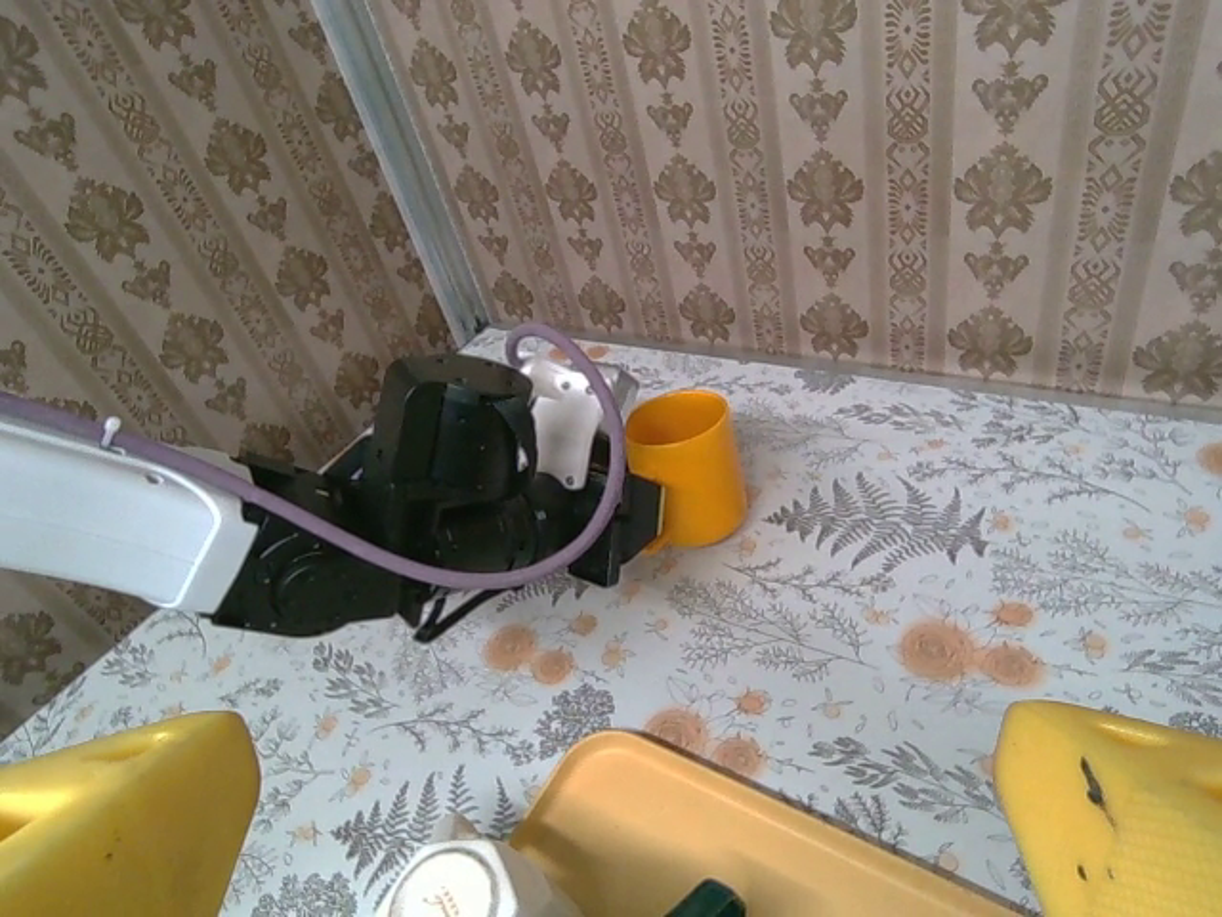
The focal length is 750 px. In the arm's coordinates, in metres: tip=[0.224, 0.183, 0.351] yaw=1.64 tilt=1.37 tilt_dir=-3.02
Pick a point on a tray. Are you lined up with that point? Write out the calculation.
Tray: at (631, 822)
Where the gripper would land, going straight down: below the image
Offset right in the image ≈ -0.077 m
Offset up in the image ≈ 0.160 m
Image right, in the arm's axes = (cos(yaw), sin(yaw)) = (cos(1.64), sin(1.64)) = (-0.069, 0.998)
Image up, in the arm's axes = (-sin(yaw), cos(yaw)) = (-0.998, -0.069)
Move = offset right · image right + offset up · image up = -0.077 · (-0.069, 0.998) + 0.160 · (-0.998, -0.069) = (-0.154, -0.088) m
Goal = tip + move = (0.224, 0.183) + (-0.154, -0.088) = (0.070, 0.095) m
Distance to move = √((-0.154)² + (-0.088)²) = 0.177 m
Lined up (within 0.02 m)? 0.177 ≥ 0.02, so no
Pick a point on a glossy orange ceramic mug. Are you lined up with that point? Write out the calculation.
Glossy orange ceramic mug: at (711, 482)
Where the gripper would land, going straight down: below the image
Offset right in the image ≈ 0.004 m
Offset up in the image ≈ 0.354 m
Image right, in the arm's axes = (cos(yaw), sin(yaw)) = (cos(1.64), sin(1.64)) = (-0.069, 0.998)
Image up, in the arm's axes = (-sin(yaw), cos(yaw)) = (-0.998, -0.069)
Move = offset right · image right + offset up · image up = 0.004 · (-0.069, 0.998) + 0.354 · (-0.998, -0.069) = (-0.354, -0.020) m
Goal = tip + move = (0.224, 0.183) + (-0.354, -0.020) = (-0.130, 0.163) m
Distance to move = √((-0.354)² + (-0.020)²) = 0.355 m
Lined up (within 0.02 m)? 0.355 ≥ 0.02, so no
